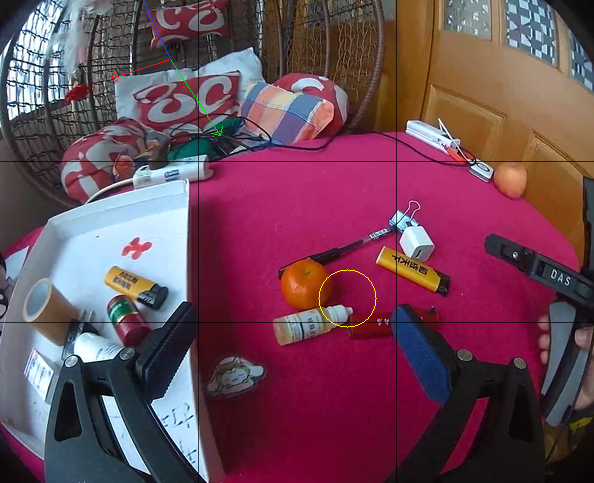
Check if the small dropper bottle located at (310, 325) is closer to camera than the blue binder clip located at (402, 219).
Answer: yes
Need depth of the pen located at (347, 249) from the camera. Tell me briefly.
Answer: Roughly 228 mm.
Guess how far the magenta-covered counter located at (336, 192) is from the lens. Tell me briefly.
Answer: The depth is 311 mm.
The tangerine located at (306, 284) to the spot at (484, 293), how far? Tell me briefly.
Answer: That's roughly 202 mm.
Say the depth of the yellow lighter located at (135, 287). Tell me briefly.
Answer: Close to 169 mm.
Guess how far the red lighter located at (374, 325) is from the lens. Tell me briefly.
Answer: Somewhere near 163 mm.
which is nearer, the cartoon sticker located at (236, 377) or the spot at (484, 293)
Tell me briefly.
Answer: the cartoon sticker located at (236, 377)
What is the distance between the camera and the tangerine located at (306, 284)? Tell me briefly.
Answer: I'd estimate 171 mm.
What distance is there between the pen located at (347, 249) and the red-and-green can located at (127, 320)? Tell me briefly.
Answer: Around 208 mm.
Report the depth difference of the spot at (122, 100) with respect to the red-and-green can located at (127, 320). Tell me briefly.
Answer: The spot at (122, 100) sits 380 mm further back.
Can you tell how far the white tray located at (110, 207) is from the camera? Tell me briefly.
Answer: It's about 235 mm away.
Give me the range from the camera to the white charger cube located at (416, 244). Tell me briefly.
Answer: 207 mm, roughly.
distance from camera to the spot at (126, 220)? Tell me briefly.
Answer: 252 mm, roughly.
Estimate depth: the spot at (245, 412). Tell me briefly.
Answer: Looks like 122 mm.
